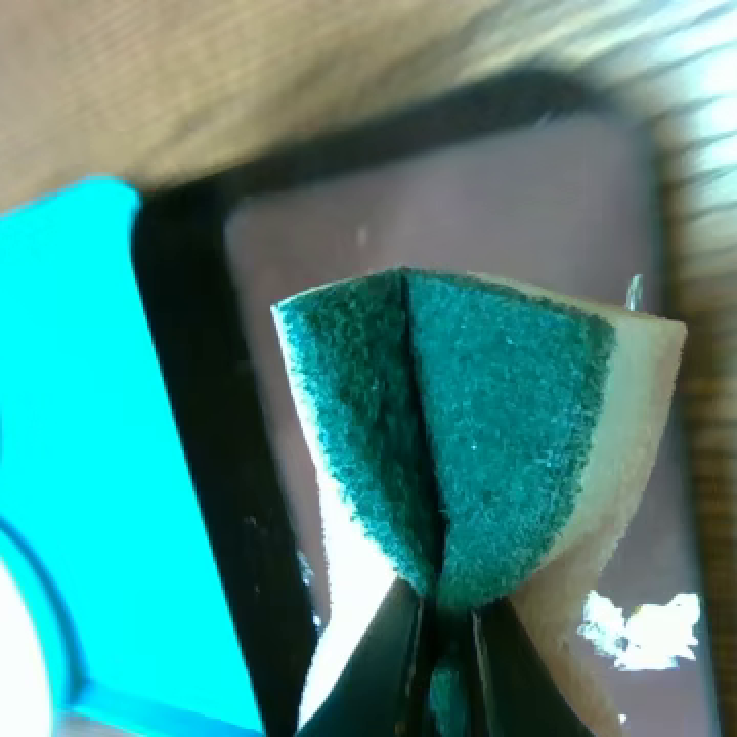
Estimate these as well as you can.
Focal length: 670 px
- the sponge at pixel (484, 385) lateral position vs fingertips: right: 0.005 m
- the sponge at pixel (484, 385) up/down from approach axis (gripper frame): up: 0.032 m
